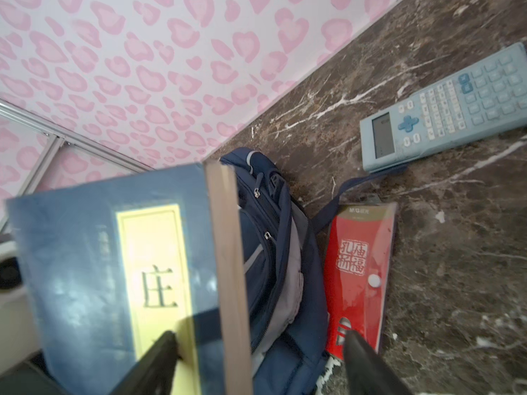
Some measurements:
**Question:** Going to the book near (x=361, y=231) and then back again, does the gripper move rightward first, in the camera's view?
**Answer:** yes

**Question:** Would the centre of the photo get closer to the calculator if the calculator were nudged slightly leftward?
**Answer:** yes

**Question:** With pixel x growing to the right, is the x of the book minus the x of the calculator positive or negative?
**Answer:** negative

